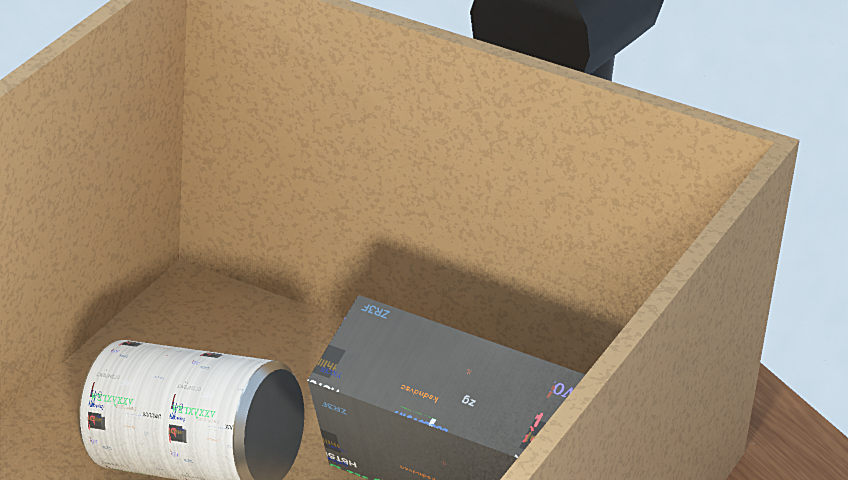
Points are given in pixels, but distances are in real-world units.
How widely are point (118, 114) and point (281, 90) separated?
0.10 m

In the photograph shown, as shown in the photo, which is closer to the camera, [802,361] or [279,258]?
[279,258]

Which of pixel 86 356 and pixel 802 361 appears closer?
pixel 86 356

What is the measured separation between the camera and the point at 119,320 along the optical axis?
5.494 ft

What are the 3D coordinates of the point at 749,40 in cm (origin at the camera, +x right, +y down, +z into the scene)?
(48.2, -29.5, 397.7)

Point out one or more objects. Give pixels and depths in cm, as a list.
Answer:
- box (428, 398): 148.1 cm

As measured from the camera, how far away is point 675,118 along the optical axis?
1.51 metres

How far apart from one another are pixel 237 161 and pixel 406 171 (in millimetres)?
121

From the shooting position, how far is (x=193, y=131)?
5.512 ft

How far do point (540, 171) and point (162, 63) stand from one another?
244 mm

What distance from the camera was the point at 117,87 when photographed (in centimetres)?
158.7

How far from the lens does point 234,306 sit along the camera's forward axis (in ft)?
5.57

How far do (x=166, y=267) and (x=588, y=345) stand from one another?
289 millimetres

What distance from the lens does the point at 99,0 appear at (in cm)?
392.9

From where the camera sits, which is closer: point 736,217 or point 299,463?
point 736,217

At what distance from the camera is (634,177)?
154.3cm

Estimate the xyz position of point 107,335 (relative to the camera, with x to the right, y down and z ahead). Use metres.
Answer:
(-0.196, 0.059, 1.660)

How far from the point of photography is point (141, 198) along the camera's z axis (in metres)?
1.66
